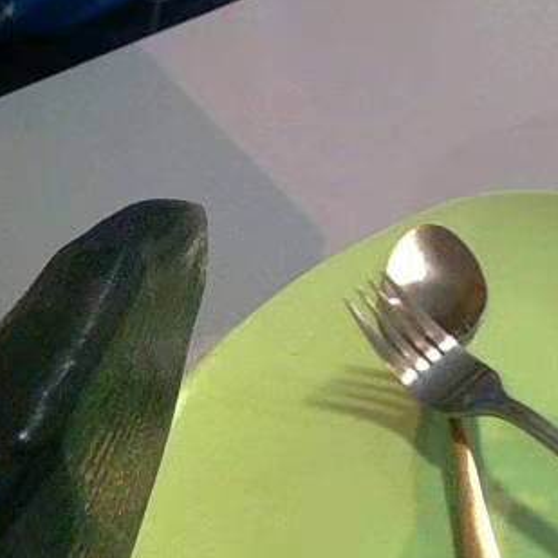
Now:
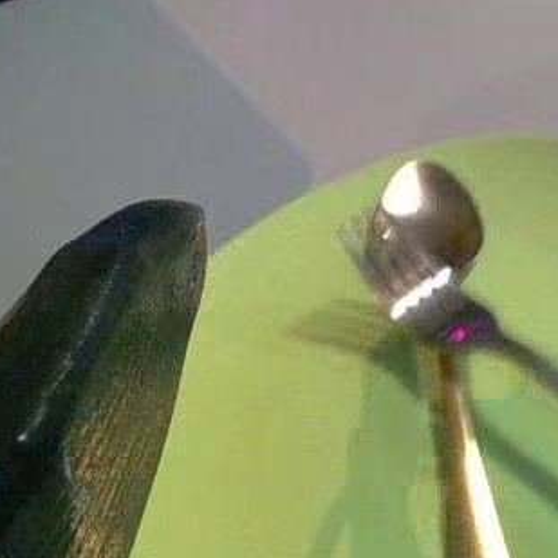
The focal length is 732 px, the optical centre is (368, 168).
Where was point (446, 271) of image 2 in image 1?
[453, 335]
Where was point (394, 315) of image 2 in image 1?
[405, 381]
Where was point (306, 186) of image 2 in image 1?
[318, 254]
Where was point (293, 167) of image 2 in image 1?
[306, 235]
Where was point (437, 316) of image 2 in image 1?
[447, 380]
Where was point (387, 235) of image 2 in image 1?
[395, 302]
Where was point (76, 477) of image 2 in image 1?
on the gripper
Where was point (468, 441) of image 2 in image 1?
[478, 503]
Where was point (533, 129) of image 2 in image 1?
[532, 181]
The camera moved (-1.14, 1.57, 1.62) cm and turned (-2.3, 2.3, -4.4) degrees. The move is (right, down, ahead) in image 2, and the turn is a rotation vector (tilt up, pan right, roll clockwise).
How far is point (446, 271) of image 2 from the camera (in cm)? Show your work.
Match in image 1: (453, 335)
Lens distortion: small
Corrected for the turn = (453, 335) rotated by (2.3, -2.3, 4.4) degrees = (411, 309)
Disparity in y = 309 - 271 = 38 px
Pixels from centre = 309 - 168 = 141 px
Depth = (focal length · move down - pixels from centre · move ahead) / disparity = (732 · 1.57 - 141 · 1.62) / 38 = (1149.24 - 228.42) / 38 = 920.82 / 38 = 24.2 cm
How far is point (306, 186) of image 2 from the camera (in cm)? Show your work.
Match in image 1: (318, 254)
Lens distortion: small
Corrected for the turn = (318, 254) rotated by (2.3, -2.3, 4.4) degrees = (283, 219)
Disparity in y = 219 - 186 = 33 px
Pixels from centre = 219 - 168 = 51 px
Depth = (focal length · move down - pixels from centre · move ahead) / disparity = (732 · 1.57 - 51 · 1.62) / 33 = (1149.24 - 82.62) / 33 = 1066.62 / 33 = 32.3 cm
